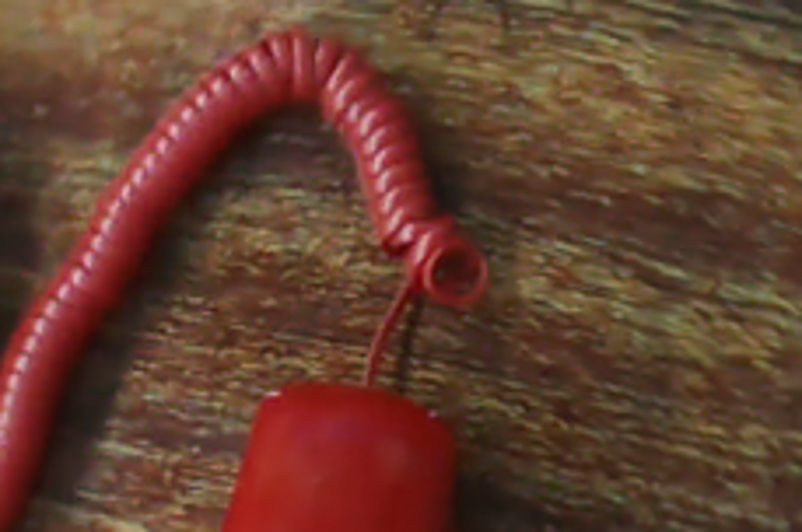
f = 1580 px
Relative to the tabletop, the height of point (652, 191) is 0 cm.
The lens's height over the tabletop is 36 cm.
